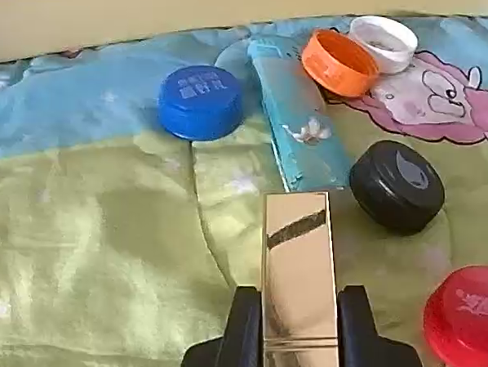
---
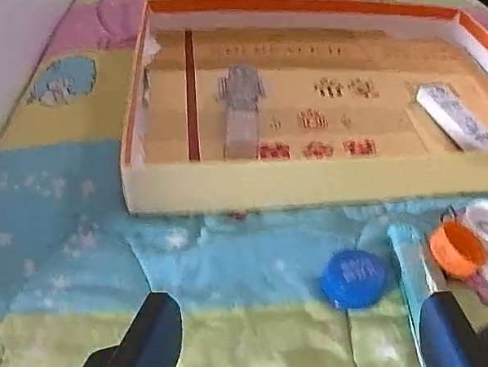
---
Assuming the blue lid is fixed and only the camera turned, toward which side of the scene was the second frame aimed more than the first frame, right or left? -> left
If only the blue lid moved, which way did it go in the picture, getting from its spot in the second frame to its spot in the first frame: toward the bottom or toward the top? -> toward the top
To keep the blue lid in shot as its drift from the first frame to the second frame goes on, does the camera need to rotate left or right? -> right
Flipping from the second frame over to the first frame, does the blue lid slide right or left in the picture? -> left
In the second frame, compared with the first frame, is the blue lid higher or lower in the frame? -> lower
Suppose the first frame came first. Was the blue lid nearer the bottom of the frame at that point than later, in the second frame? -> no
